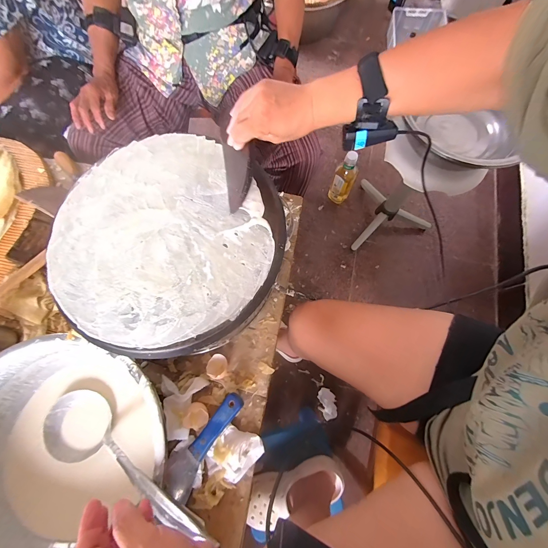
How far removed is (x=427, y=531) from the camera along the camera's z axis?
13.14 inches

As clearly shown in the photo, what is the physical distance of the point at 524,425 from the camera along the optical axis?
0.702 ft

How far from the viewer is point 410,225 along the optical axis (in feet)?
3.546

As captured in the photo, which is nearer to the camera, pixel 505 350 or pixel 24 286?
pixel 505 350

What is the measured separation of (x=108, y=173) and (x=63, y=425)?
44.9 centimetres

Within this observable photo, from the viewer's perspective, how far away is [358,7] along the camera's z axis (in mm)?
1389

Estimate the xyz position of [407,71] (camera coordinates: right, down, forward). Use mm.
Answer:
(143, -216, 278)

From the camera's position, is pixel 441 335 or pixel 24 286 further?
pixel 24 286

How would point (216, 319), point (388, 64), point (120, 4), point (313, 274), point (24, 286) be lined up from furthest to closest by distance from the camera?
point (313, 274), point (120, 4), point (24, 286), point (216, 319), point (388, 64)

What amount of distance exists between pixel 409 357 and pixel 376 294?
2.037 feet

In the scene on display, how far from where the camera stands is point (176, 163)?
1.437 feet

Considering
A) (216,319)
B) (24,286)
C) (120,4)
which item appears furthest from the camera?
(120,4)

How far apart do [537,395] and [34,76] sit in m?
1.214

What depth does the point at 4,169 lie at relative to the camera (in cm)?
58.5

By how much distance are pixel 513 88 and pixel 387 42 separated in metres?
1.408

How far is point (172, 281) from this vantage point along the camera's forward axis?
1.252 ft

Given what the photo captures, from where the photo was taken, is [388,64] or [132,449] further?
[132,449]

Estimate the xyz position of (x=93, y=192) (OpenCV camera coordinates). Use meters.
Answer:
(-0.301, -0.136, 0.432)

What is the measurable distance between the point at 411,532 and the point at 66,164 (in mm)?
929

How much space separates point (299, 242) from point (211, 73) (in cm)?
62.1

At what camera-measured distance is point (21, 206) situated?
23.09 inches

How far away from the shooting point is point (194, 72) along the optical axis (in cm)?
63.9

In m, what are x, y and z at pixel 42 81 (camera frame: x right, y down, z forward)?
(-0.661, -0.551, 0.740)
